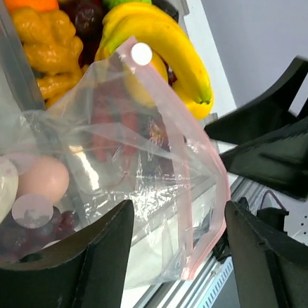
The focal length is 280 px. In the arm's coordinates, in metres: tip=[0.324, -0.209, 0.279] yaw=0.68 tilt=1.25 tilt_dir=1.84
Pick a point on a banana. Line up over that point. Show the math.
Banana: at (162, 42)
Spot straight below the gripper: (5, 214)
Error right in the picture ≈ 0.116 m
Error up in the picture ≈ 0.231 m
Picture right, in the arm's axes = (cos(yaw), sin(yaw)) = (cos(0.68), sin(0.68)) = (0.778, 0.629)
Picture up, in the arm's axes = (-sin(yaw), cos(yaw)) = (-0.629, 0.778)
Move = error right × picture right + error up × picture up = 0.116 × (0.778, 0.629) + 0.231 × (-0.629, 0.778) = (-0.055, 0.253) m
Goal = tip + move = (0.324, -0.209) + (-0.055, 0.253) = (0.269, 0.044) m
Length of the move = √((-0.055)² + 0.253²) = 0.259 m
Lined up to begin with (within 0.02 m)? 0.259 ≥ 0.02, so no
